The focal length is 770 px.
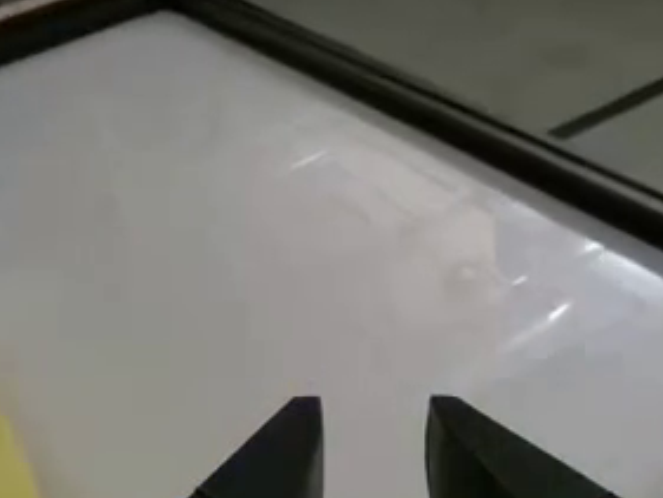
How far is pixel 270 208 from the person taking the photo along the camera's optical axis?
16.70 inches

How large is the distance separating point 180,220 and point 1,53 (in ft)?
1.232

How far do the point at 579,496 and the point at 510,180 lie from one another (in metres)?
0.346

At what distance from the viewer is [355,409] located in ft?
0.950

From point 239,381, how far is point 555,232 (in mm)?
164

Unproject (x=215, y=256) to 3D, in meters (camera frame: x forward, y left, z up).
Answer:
(0.394, 0.059, -0.004)

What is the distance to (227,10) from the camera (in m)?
0.693

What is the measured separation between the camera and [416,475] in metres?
0.259

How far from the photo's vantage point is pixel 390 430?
0.911ft

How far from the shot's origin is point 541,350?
301 mm

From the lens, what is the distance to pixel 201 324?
348mm

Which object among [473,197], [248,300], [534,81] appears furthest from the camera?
[534,81]

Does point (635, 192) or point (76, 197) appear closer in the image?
point (635, 192)

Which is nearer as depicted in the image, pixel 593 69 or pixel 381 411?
pixel 381 411

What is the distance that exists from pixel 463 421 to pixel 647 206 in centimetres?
28.6

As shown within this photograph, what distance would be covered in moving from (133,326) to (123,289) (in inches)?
1.33

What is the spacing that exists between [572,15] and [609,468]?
2.923 metres

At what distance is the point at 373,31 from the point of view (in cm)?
309.3

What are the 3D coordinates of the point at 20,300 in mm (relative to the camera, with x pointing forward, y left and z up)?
(389, 159, -27)

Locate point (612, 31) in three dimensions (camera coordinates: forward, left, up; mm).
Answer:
(2730, -972, 746)

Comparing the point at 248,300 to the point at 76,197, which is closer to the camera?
the point at 248,300

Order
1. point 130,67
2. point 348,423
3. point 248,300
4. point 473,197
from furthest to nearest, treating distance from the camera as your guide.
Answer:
point 130,67 > point 473,197 > point 248,300 > point 348,423

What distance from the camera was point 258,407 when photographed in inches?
11.75
